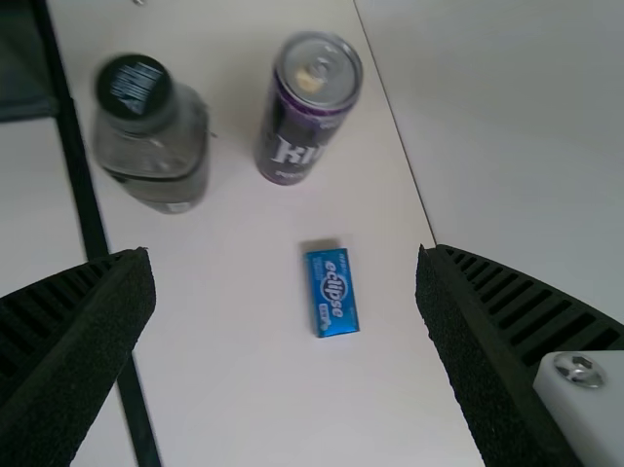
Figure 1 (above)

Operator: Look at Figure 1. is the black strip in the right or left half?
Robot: Left
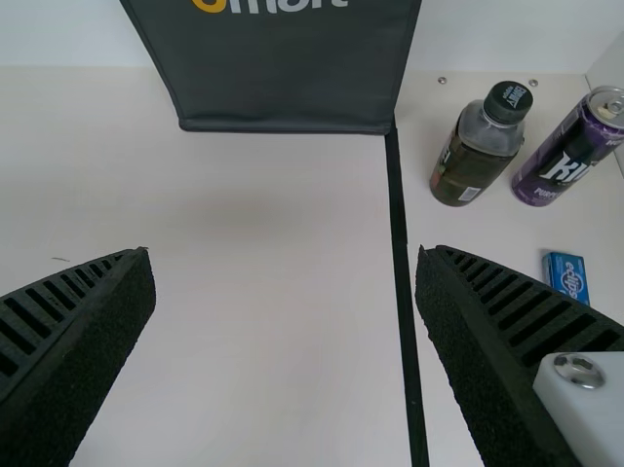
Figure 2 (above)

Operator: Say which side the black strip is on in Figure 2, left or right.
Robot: Right
